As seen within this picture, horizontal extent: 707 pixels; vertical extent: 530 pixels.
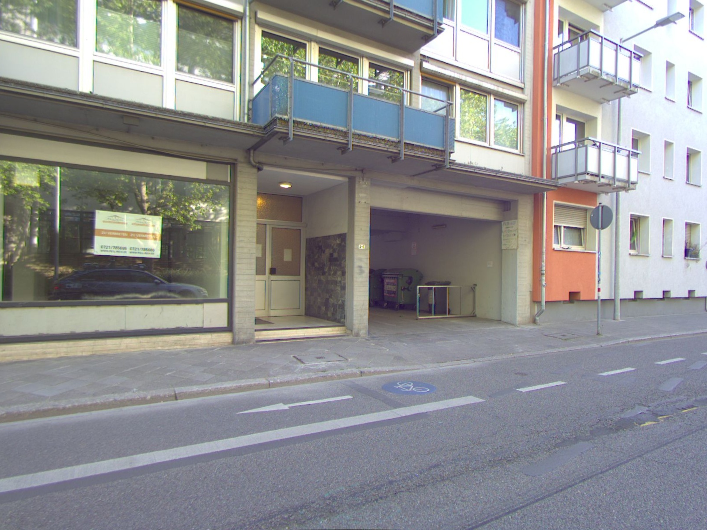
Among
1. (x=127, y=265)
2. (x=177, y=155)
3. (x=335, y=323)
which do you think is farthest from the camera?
(x=127, y=265)

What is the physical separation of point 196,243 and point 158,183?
269cm

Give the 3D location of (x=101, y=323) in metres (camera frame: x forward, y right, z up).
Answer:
(7.16, -4.16, -0.92)

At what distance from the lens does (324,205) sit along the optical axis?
1055cm

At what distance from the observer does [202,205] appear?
986 centimetres

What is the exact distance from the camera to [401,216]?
1651cm

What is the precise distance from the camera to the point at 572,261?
1321cm

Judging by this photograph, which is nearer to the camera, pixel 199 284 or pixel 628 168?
pixel 199 284

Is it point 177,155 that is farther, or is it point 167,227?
point 167,227

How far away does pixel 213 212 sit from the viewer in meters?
9.00

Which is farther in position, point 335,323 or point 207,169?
point 335,323

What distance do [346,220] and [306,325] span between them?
2.37 metres

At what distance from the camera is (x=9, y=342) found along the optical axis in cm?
650

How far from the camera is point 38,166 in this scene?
705 centimetres

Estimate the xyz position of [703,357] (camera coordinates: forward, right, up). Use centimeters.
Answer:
(812, 652, -165)

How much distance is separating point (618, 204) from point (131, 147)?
14.4 meters

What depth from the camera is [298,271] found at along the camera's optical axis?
37.7ft

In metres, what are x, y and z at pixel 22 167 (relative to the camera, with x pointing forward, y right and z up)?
(6.86, -5.23, 1.48)

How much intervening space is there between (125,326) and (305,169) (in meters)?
4.47

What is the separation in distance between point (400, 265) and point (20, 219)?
11.0m

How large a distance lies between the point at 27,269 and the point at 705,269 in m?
23.4

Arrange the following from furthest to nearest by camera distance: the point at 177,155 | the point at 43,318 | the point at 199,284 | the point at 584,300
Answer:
the point at 584,300 → the point at 199,284 → the point at 177,155 → the point at 43,318

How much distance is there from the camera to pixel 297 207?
1174 centimetres
